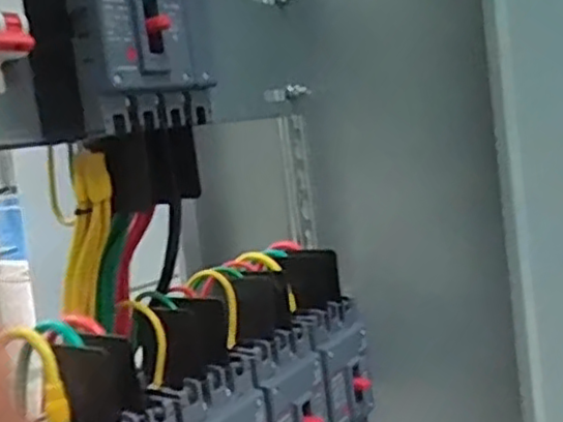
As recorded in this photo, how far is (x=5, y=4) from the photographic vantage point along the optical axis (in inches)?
13.75

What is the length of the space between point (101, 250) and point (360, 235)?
355 mm

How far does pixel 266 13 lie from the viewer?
2.198ft

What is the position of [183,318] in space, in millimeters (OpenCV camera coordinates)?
(-65, 71, 478)

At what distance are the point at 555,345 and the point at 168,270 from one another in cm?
109.0

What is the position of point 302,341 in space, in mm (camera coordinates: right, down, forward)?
(17, 105, 579)

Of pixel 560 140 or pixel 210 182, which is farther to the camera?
pixel 560 140

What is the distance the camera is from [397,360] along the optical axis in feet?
2.637

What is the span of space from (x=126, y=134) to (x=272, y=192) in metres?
0.308

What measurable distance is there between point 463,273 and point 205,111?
0.363 meters

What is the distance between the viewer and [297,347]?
573mm

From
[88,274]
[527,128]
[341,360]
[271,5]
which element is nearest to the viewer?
[88,274]

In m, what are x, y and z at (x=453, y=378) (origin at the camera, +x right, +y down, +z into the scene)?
(0.191, 0.185, 0.792)

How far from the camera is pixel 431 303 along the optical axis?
2.502ft

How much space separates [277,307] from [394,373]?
0.296 metres

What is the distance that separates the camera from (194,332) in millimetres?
483

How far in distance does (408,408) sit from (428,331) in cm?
10.1

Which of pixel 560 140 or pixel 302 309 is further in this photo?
pixel 560 140

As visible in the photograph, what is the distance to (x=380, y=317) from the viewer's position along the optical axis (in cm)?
79.3

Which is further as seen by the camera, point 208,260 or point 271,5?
point 208,260

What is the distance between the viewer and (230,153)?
0.723 meters

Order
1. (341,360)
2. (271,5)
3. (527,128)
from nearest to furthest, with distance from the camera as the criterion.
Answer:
(341,360) < (271,5) < (527,128)

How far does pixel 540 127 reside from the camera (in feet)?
3.415
